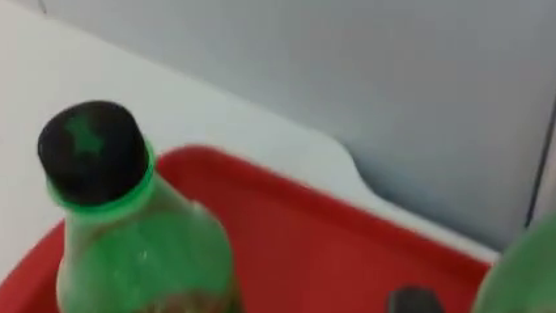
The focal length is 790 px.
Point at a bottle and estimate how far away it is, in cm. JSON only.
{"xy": [149, 299], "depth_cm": 25.9}
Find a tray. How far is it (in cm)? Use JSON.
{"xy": [321, 265], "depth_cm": 47.4}
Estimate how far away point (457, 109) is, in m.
0.432
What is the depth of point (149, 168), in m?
0.240
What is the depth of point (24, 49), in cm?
61.7
